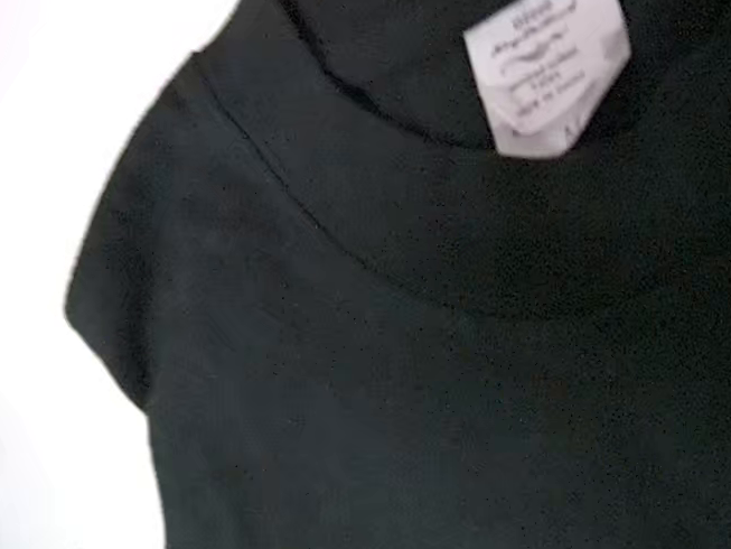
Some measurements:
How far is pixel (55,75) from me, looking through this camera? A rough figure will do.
approximately 29 cm
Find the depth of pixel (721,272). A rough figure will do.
approximately 11 cm
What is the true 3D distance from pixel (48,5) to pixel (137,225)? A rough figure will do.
approximately 14 cm
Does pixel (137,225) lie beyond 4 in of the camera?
yes
